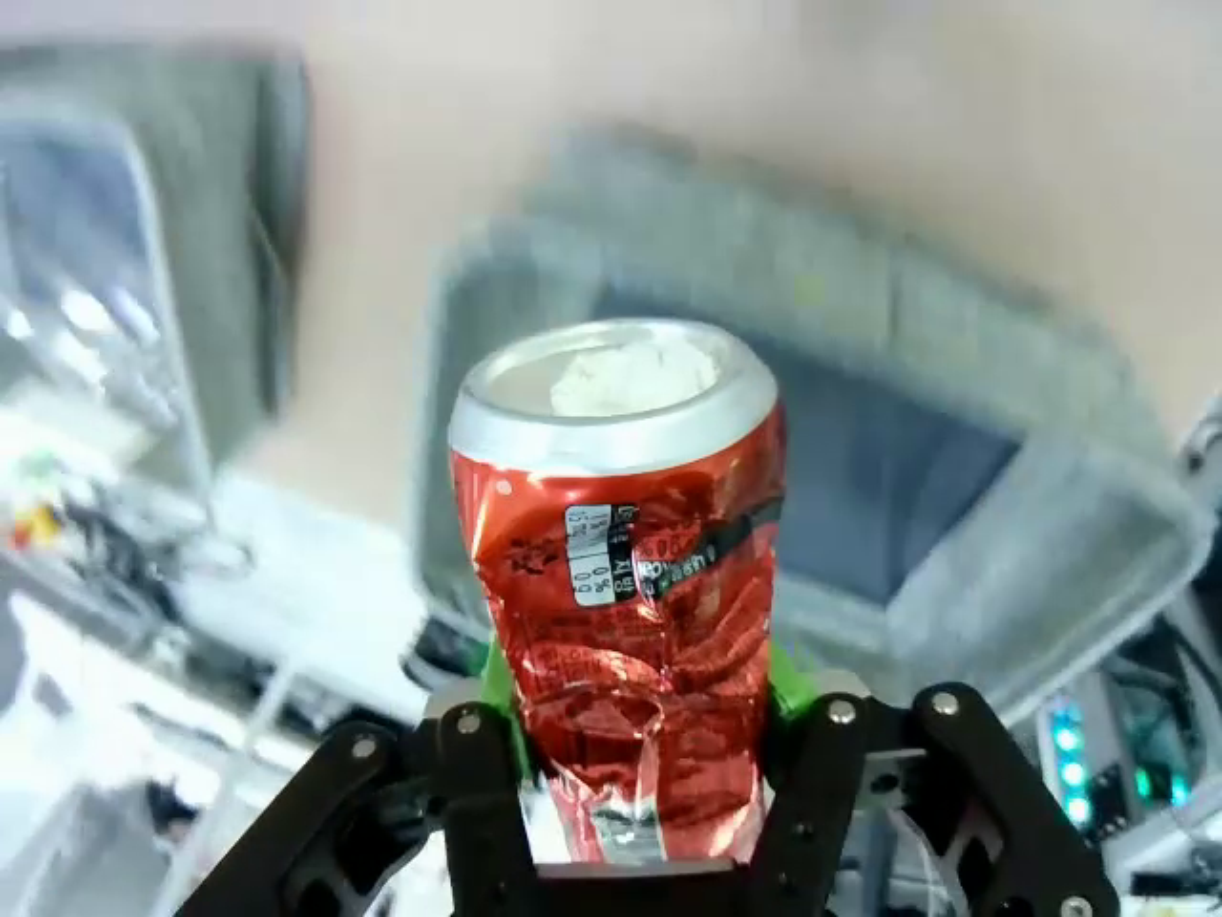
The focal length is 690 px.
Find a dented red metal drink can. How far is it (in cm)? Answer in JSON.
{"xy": [621, 533], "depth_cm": 9.6}
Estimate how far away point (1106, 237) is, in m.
0.223
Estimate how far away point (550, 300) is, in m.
0.276
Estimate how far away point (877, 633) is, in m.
0.367
